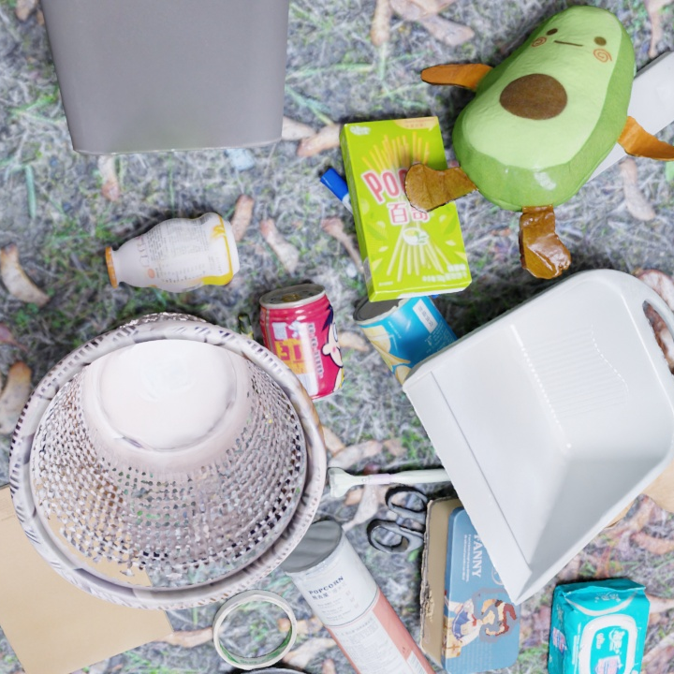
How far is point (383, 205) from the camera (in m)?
0.721
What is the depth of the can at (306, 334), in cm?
77.0
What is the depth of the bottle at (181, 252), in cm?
73.0
